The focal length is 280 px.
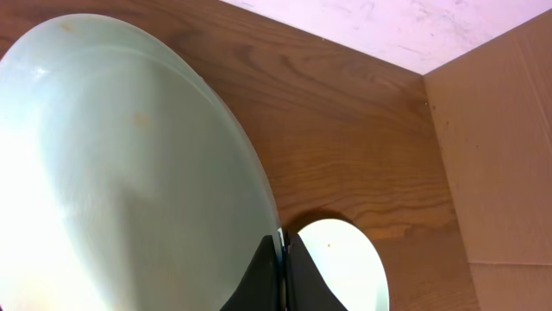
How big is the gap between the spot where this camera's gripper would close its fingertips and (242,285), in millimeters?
33

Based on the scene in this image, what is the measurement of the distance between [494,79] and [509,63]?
32 mm

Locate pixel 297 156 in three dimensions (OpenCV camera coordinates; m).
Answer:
(0.034, 0.003, 0.398)

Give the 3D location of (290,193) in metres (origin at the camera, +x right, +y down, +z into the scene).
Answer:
(0.022, 0.053, 0.374)

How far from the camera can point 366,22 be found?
47.8 centimetres

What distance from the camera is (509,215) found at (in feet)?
1.59

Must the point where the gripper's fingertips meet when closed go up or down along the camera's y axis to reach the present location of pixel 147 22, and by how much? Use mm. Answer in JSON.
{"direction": "up", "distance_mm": 197}

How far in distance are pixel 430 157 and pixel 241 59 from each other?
1.415ft

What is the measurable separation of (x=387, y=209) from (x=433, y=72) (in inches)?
14.45

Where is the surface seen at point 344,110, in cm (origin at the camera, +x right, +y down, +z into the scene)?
(12.1, -7.5, 47.9)

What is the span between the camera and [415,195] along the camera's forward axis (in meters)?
0.51

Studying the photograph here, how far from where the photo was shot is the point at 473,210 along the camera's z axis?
0.53m

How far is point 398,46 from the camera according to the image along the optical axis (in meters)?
0.54

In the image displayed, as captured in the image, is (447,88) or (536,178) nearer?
(536,178)

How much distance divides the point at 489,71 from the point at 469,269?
14.99 inches

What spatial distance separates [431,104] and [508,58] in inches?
6.05

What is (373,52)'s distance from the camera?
1.827 ft

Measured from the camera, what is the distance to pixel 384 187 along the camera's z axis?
47.3 centimetres

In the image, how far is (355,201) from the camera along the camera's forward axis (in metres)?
0.43

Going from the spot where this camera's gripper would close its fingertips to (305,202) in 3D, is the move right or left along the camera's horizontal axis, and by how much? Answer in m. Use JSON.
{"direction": "right", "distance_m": 0.044}

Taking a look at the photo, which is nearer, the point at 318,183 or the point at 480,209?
the point at 318,183

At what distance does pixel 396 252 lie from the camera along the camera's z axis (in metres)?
0.44

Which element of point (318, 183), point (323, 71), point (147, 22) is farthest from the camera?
point (323, 71)

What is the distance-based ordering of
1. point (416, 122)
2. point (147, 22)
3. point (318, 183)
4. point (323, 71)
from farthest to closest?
point (416, 122)
point (323, 71)
point (318, 183)
point (147, 22)

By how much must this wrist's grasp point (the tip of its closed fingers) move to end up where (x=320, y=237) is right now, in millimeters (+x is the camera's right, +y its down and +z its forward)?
(61, 73, 270)

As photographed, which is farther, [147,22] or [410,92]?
[410,92]

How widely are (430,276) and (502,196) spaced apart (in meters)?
0.20
